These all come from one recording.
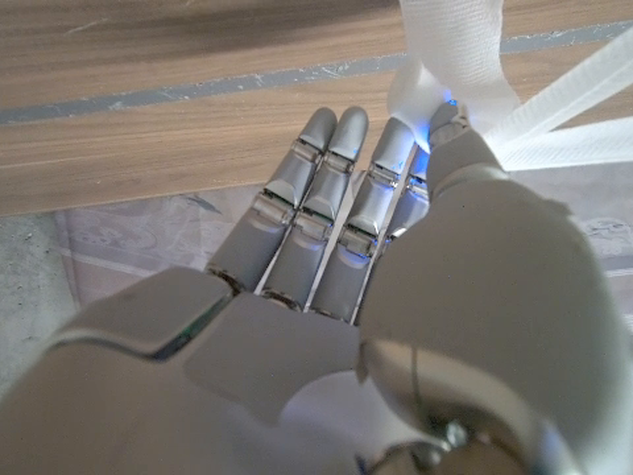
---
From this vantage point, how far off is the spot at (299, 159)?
117 mm
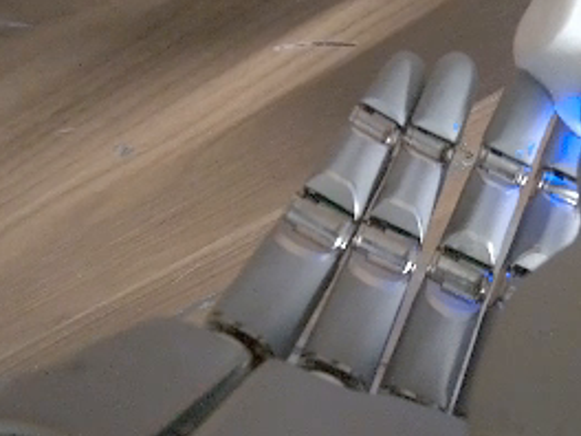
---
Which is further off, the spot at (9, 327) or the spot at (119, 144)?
The spot at (9, 327)
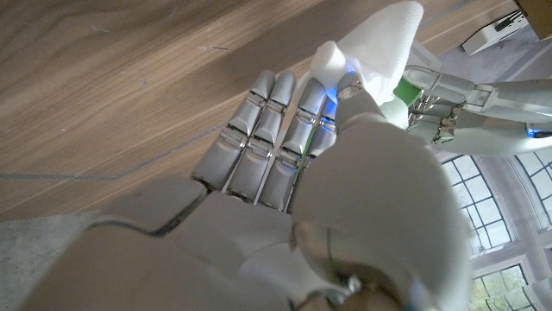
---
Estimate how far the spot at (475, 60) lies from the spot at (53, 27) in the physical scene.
999 mm
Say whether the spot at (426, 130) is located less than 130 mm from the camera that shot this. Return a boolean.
False
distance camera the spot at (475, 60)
644 mm
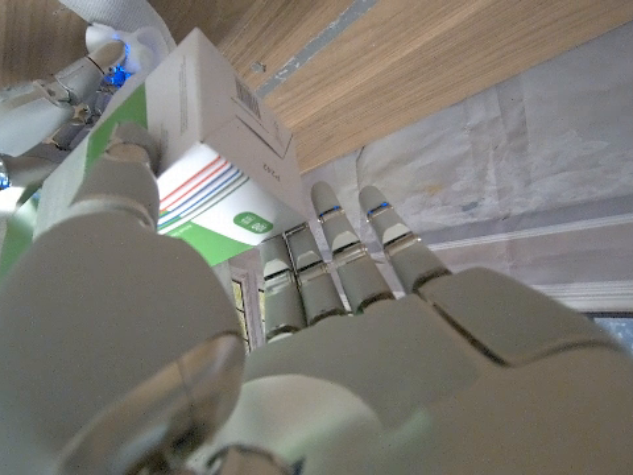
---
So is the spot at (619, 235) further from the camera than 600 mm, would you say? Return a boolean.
False
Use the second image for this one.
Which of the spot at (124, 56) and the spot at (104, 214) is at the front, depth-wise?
The spot at (124, 56)
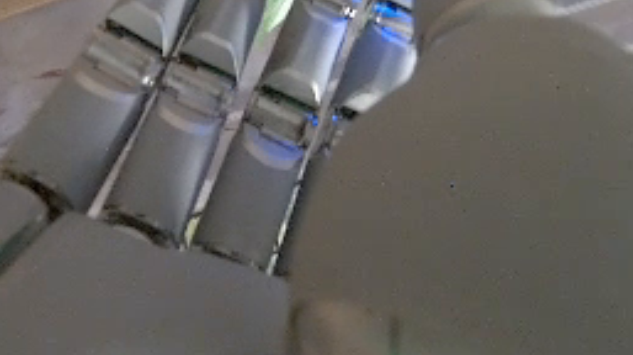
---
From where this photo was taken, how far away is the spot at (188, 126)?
103 mm
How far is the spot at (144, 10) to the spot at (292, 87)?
34 mm
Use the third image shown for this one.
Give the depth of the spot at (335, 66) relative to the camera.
114 mm
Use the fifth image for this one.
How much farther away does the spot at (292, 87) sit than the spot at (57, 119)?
27 mm
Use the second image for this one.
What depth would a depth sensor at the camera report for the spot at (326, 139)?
302 mm
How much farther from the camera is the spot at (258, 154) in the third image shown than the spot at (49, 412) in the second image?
41 mm
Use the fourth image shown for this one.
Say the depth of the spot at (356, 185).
586 mm
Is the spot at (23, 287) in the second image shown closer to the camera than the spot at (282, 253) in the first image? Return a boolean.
False
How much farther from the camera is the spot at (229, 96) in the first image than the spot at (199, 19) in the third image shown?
53 mm
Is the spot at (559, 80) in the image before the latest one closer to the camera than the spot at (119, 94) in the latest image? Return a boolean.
False
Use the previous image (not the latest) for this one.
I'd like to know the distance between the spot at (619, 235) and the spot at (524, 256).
85 mm
